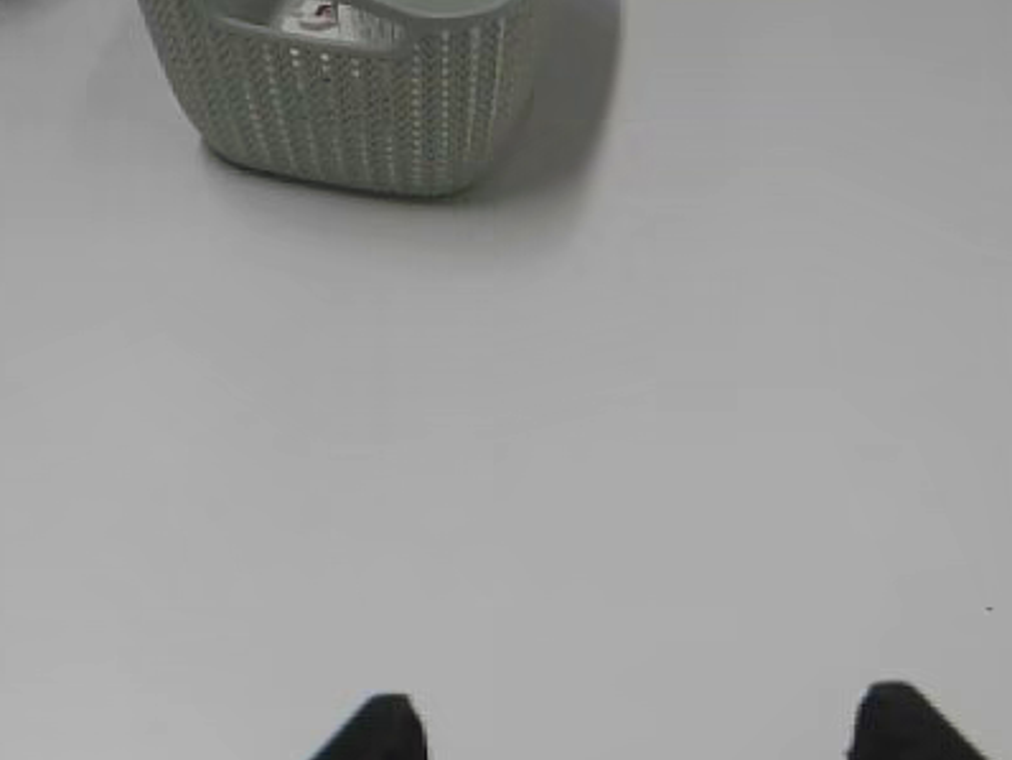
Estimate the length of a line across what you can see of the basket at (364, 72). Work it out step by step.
True span ≈ 13.5 cm
Edges: (166, 76), (532, 76)
Apparent span = 532 - 166 = 366 px
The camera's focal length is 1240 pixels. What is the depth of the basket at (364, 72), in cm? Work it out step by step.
Depth = focal length · true span / apparent span = 1240 · 13.5 / 366 = 45.7 cm
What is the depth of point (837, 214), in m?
0.527
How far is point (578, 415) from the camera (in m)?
0.443
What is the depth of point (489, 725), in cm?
36.5
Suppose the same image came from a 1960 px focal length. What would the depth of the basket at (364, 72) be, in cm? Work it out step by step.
Depth = focal length · true span / apparent span = 1960 · 13.5 / 366 = 72.3 cm
